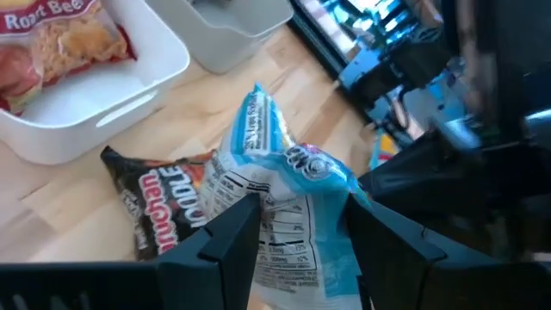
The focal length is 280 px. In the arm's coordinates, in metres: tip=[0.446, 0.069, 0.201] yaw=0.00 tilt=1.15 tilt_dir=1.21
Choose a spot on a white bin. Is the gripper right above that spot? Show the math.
White bin: pixel (56, 139)
Where the gripper would land: (303, 207)
Gap right in the picture ~ -0.101 m
Gap up in the picture ~ 0.068 m
Picture right, in the arm's axes = (cos(yaw), sin(yaw)) = (cos(0.00), sin(0.00)) = (1.000, 0.000)
Picture up, in the arm's axes = (-sin(yaw), cos(yaw)) = (0.000, 1.000)
Move = gap right * picture right + gap up * picture up = -0.101 * (1.000, 0.000) + 0.068 * (0.000, 1.000) = (-0.101, 0.068) m
Goal = tip + move = (0.446, 0.069) + (-0.101, 0.068) = (0.345, 0.137) m
Distance to move = sqrt((-0.101)**2 + 0.068**2) = 0.122 m
Lined up (within 0.02 m)? 0.122 >= 0.02, so no
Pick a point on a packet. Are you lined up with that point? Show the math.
Packet: pixel (306, 270)
Where the gripper would land: (303, 207)
Gap right in the picture ~ 0.008 m
Gap up in the picture ~ -0.021 m
Picture right, in the arm's axes = (cos(yaw), sin(yaw)) = (cos(0.00), sin(0.00)) = (1.000, 0.000)
Picture up, in the arm's axes = (-sin(yaw), cos(yaw)) = (0.000, 1.000)
Move = gap right * picture right + gap up * picture up = 0.008 * (1.000, 0.000) + (-0.021) * (0.000, 1.000) = (0.008, -0.021) m
Goal = tip + move = (0.446, 0.069) + (0.008, -0.021) = (0.454, 0.048) m
Distance to move = sqrt(0.008**2 + (-0.021)**2) = 0.022 m
Lined up (within 0.02 m)? 0.022 >= 0.02, so no
